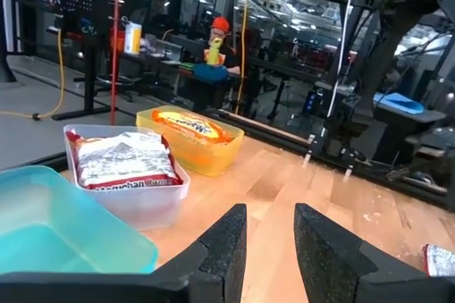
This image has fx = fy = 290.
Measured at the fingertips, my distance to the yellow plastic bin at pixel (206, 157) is 40.5 cm.
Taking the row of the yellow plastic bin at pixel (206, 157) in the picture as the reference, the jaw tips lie below it.
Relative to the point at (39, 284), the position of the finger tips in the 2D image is higher.
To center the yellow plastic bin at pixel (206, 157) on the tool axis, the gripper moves 7.3 cm left and 10.8 cm down.
